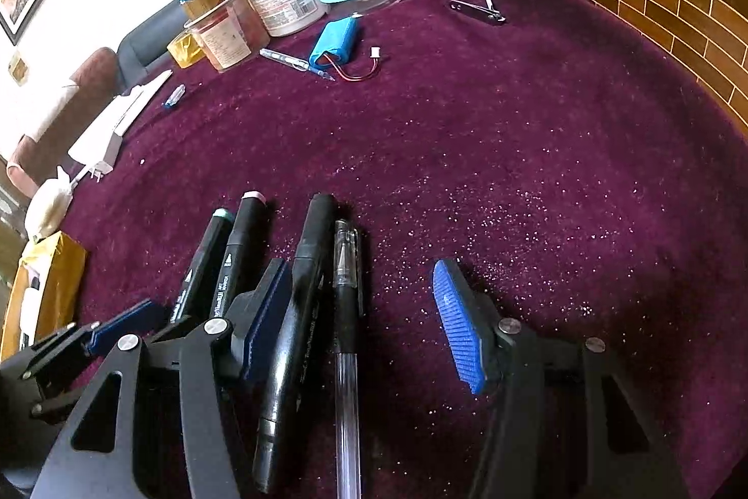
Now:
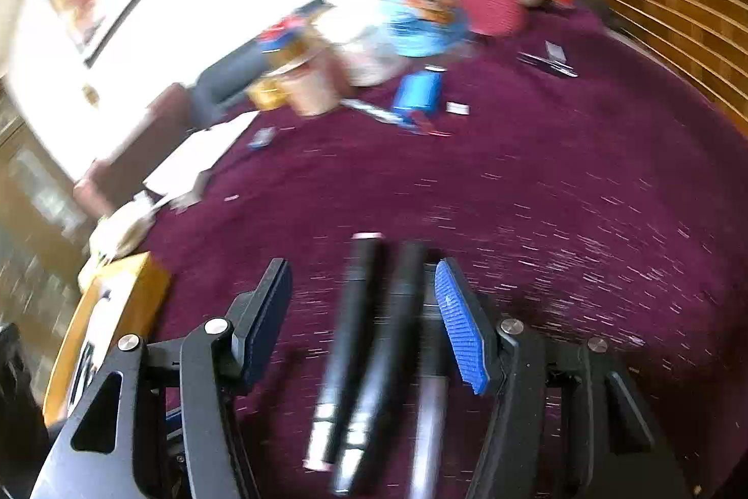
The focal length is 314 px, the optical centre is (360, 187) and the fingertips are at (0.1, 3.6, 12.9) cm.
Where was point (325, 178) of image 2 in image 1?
[233, 132]
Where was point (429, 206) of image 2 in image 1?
[340, 157]
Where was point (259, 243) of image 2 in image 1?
[165, 207]
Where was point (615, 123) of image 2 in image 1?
[554, 70]
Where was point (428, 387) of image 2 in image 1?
[345, 367]
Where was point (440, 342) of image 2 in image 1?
[354, 314]
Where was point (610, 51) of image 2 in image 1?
out of view
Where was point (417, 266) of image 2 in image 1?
[326, 223]
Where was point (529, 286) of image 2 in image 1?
[455, 246]
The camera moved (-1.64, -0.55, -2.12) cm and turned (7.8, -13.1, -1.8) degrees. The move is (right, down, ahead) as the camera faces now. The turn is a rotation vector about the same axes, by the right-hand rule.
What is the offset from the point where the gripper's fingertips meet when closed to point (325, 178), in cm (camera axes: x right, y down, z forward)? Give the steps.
Match in image 1: (233, 132)
Lens distortion: too large to triangulate
Depth ≈ 30.0 cm
Right of the camera = (x - centre x) * depth / focal length = (325 - 360) * 30.0 / 314 = -3.3 cm
Down from the camera = (y - centre y) * depth / focal length = (178 - 187) * 30.0 / 314 = -0.9 cm
Offset = (right, down, depth) - fingertips = (-3.3, -0.9, 30.0) - (0.1, 3.6, 12.9) = (-3.4, -4.5, 17.1) cm
Between the fingers? no
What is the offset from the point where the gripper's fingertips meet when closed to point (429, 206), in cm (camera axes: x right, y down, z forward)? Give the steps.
Match in image 1: (340, 157)
Lens distortion: too large to triangulate
Depth ≈ 21.0 cm
Right of the camera = (x - centre x) * depth / focal length = (429 - 360) * 21.0 / 314 = 4.6 cm
Down from the camera = (y - centre y) * depth / focal length = (206 - 187) * 21.0 / 314 = 1.3 cm
Offset = (right, down, depth) - fingertips = (4.6, 1.3, 21.0) - (0.1, 3.6, 12.9) = (4.5, -2.3, 8.1) cm
Between the fingers? no
